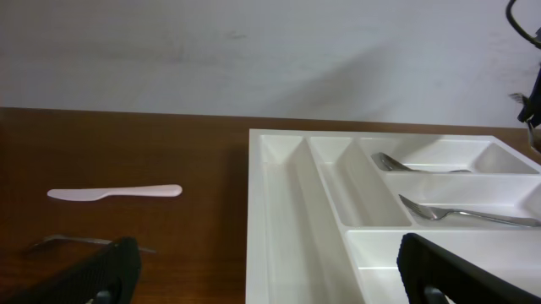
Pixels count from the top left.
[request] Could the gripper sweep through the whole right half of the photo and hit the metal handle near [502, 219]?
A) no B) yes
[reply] B) yes
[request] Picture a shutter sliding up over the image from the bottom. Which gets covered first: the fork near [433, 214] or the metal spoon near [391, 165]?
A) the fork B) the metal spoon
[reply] A) the fork
